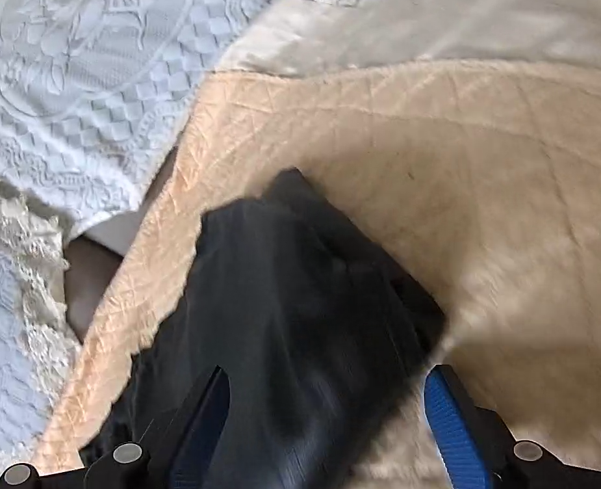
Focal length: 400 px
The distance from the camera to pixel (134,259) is 56.8cm.
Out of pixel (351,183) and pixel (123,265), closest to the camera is pixel (351,183).
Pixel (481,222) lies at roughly 13.0cm from the camera.
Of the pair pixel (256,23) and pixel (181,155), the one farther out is pixel (181,155).
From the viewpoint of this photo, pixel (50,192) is 54.6cm away.
